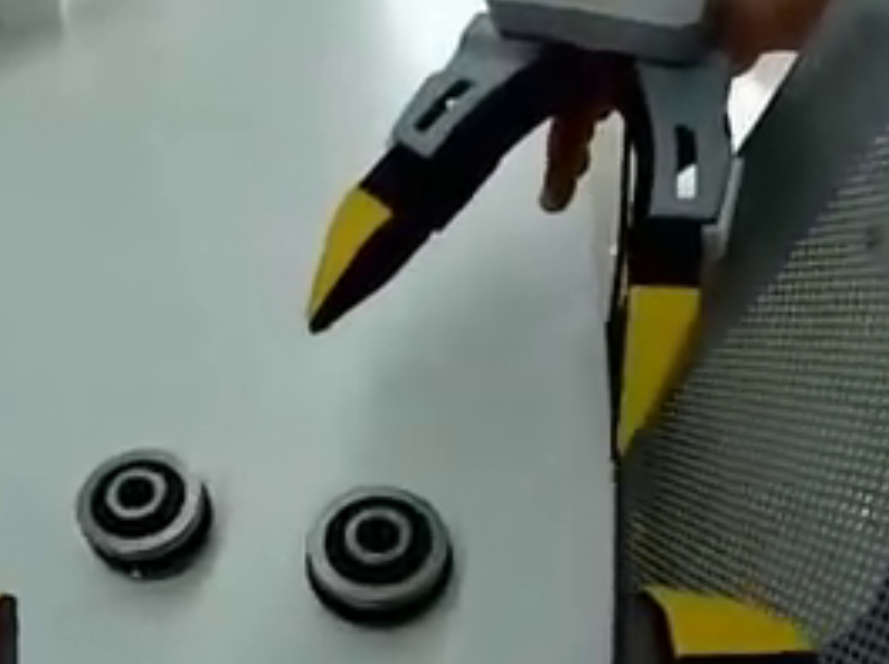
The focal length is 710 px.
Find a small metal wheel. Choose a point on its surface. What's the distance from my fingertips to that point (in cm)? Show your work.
Where the fingertips would meet: at (377, 614), depth: about 11.6 cm
Small metal wheel: at (377, 551), depth: about 19.5 cm
Ahead = object depth - fingertip depth = 19.5 - 11.6 = 7.9 cm
Right of the fingertips: about 0.2 cm
Down from the fingertips: about 1.9 cm
Total distance = sqrt(ahead^2 + right^2 + down^2) = sqrt(7.9^2 + 0.2^2 + 1.9^2) = 8.1 cm
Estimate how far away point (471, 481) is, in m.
0.234
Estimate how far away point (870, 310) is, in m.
0.177
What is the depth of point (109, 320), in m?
0.310
